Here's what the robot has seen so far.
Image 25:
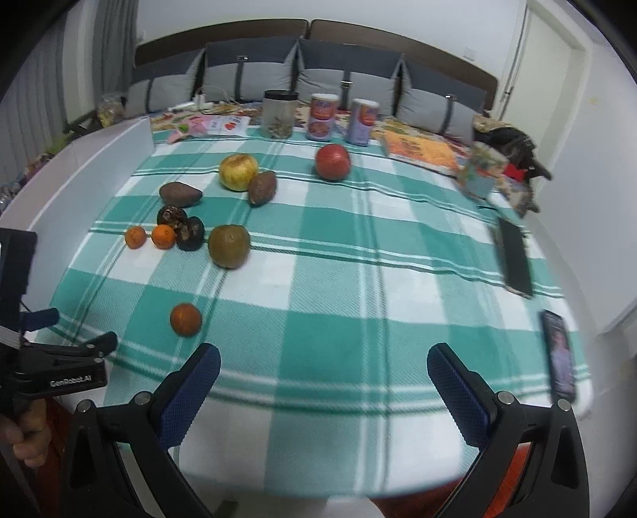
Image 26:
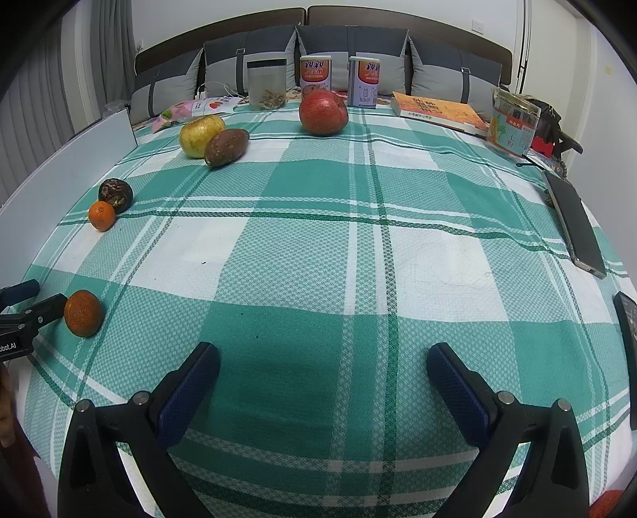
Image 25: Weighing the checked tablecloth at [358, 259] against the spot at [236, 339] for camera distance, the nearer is the spot at [236, 339].
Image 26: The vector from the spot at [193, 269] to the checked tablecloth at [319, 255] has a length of 8.2 cm.
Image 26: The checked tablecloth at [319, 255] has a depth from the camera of 15.1 cm.
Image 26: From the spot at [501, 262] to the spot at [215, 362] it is 19.5 cm.
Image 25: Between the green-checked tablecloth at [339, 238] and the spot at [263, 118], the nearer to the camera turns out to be the green-checked tablecloth at [339, 238].
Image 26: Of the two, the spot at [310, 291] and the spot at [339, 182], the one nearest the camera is the spot at [310, 291].
